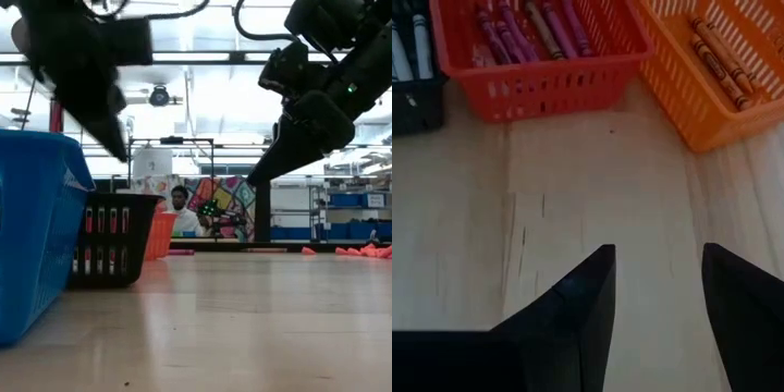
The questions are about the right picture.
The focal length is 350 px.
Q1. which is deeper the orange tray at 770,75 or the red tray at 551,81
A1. The orange tray.

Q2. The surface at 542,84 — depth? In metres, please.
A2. 0.201 metres.

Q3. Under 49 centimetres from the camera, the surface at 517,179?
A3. Yes.

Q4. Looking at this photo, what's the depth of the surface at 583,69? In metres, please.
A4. 0.197 metres.

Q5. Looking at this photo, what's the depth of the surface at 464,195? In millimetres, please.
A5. 208 millimetres.

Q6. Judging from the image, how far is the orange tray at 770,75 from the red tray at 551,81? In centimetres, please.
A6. 17.8 centimetres.

